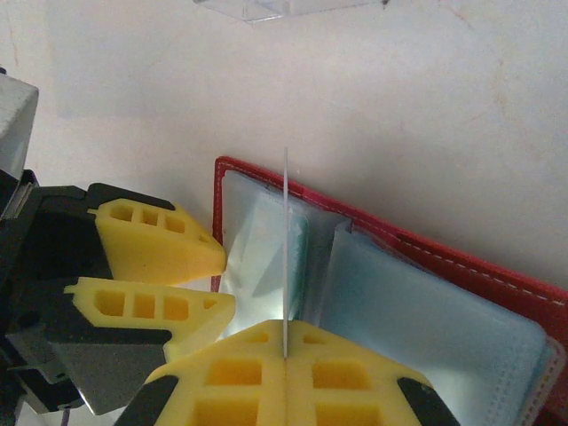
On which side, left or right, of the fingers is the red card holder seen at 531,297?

right

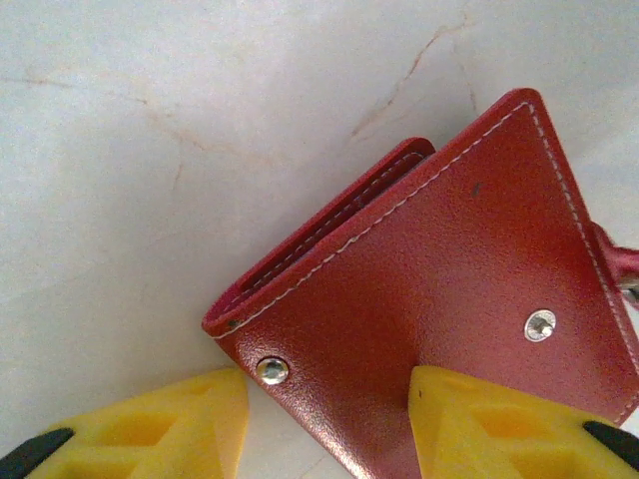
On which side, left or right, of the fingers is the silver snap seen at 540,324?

right

